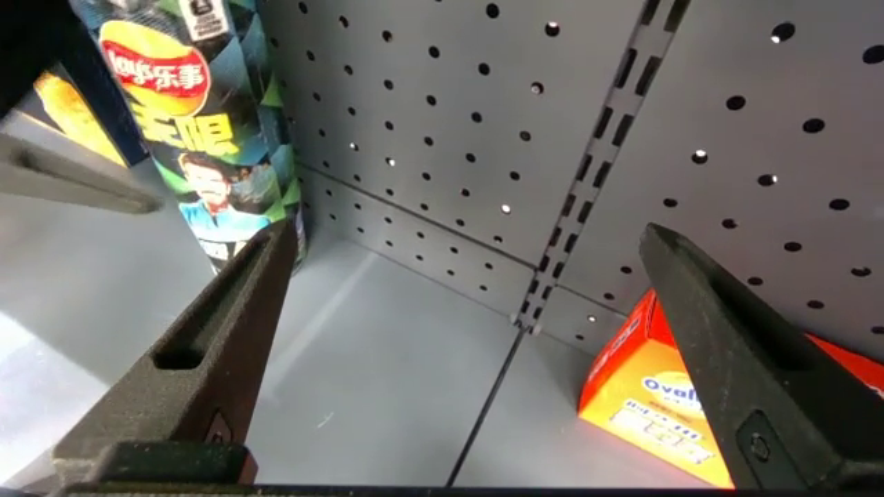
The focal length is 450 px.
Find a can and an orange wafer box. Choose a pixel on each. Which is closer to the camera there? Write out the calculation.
Can: pixel (183, 47), depth: about 19.1 cm
Orange wafer box: pixel (640, 401), depth: about 24.4 cm
Compare the depths: 19.1 < 24.4
Closer: can
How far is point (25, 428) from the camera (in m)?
0.27
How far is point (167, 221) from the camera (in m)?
0.38
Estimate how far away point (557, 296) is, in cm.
30.1
